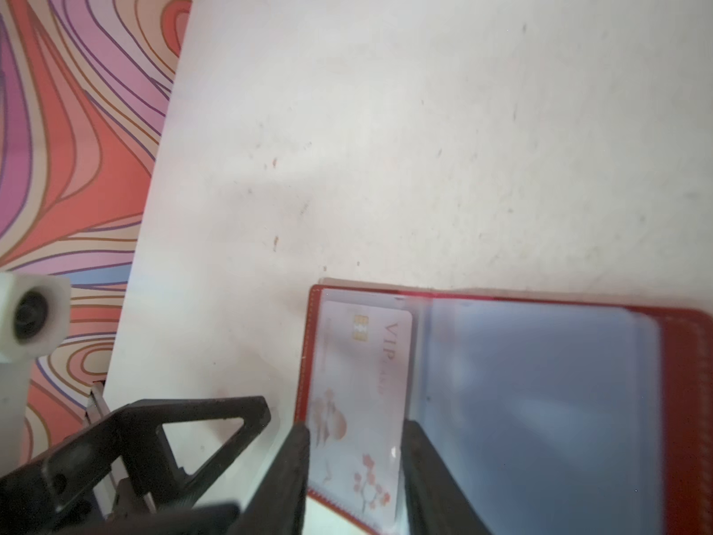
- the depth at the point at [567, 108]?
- Looks like 118 mm.
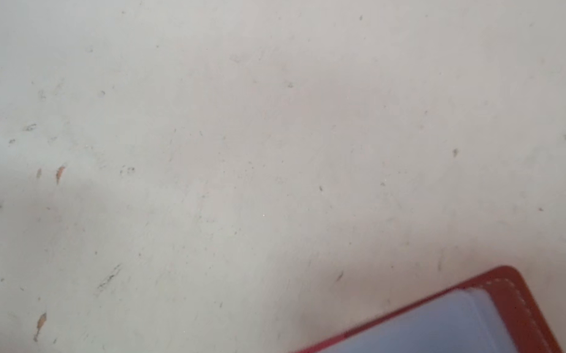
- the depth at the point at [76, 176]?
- Looks like 195 mm.
